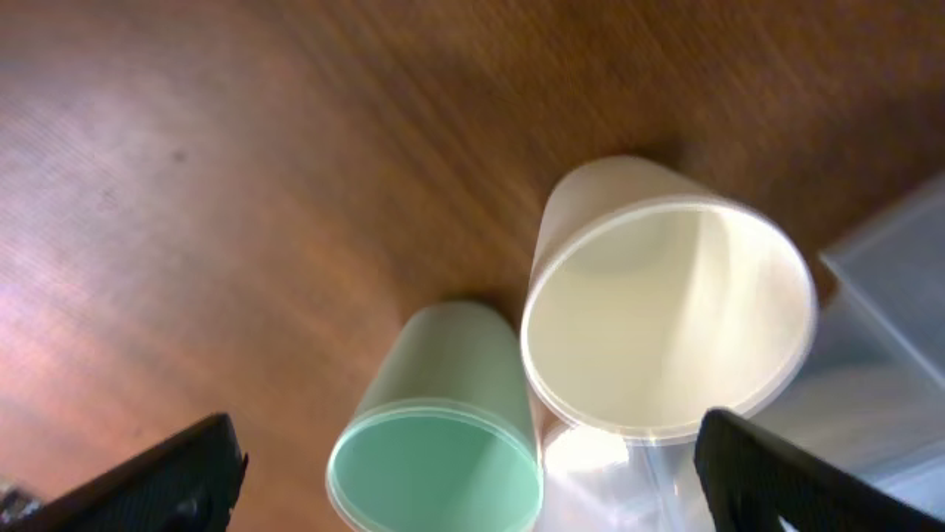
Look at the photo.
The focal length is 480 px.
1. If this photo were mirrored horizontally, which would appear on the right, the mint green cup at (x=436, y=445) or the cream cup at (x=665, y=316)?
the mint green cup
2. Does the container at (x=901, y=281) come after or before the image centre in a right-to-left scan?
before
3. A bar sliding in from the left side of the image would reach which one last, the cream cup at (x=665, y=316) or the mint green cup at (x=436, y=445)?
the cream cup
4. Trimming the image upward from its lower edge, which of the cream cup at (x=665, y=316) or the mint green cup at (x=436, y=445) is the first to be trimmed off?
the mint green cup
